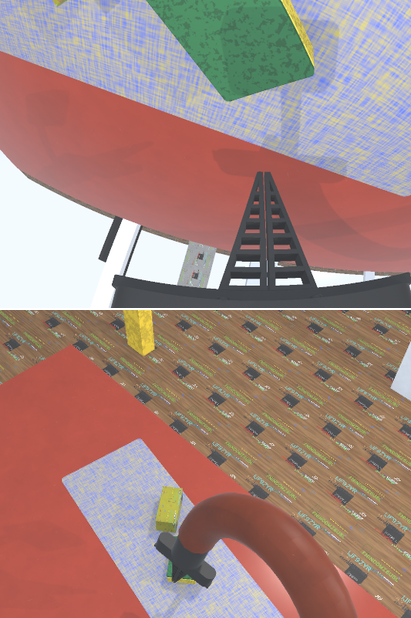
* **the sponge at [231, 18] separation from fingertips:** 87 mm.
